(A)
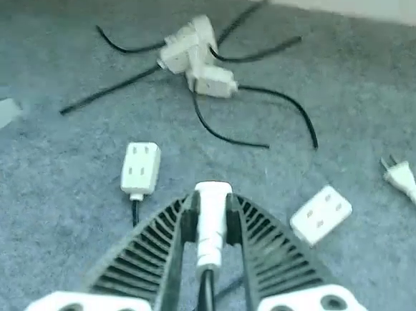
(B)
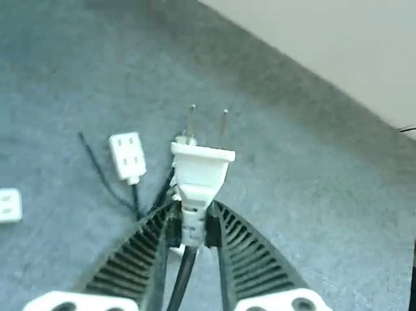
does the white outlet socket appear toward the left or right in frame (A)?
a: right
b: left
b
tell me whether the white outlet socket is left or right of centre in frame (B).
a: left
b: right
a
